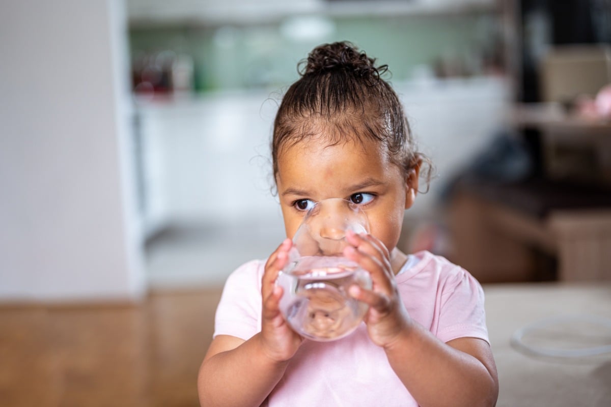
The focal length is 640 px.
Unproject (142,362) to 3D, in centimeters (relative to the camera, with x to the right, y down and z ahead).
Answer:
(-56, 55, 220)

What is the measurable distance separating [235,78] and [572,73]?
265 cm

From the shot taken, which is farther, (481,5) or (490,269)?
(481,5)

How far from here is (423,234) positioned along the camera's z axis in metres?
3.46

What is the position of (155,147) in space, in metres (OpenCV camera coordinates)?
(-1.06, -0.39, 4.54)

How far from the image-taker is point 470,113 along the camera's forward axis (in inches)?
181

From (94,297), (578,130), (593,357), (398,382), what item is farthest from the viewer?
(94,297)

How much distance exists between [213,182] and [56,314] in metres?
1.99

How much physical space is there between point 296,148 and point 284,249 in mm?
164

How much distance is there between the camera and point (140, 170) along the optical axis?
13.5 feet

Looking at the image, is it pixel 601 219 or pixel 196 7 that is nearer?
pixel 601 219

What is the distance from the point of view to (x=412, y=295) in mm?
816

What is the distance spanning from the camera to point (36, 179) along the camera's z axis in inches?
112

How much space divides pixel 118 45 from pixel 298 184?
93.4 inches

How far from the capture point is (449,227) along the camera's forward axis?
3.50m

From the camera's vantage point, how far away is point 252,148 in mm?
4641

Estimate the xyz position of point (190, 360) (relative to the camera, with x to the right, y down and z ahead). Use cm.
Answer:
(-39, 53, 219)

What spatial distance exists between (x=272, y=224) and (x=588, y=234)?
9.69 ft

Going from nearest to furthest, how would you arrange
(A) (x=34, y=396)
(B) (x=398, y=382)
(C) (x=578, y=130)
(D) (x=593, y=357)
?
(B) (x=398, y=382) → (D) (x=593, y=357) → (A) (x=34, y=396) → (C) (x=578, y=130)

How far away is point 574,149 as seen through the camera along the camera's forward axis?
107 inches

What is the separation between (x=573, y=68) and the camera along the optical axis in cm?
344

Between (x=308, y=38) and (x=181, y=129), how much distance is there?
51.3 inches

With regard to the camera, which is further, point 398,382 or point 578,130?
point 578,130
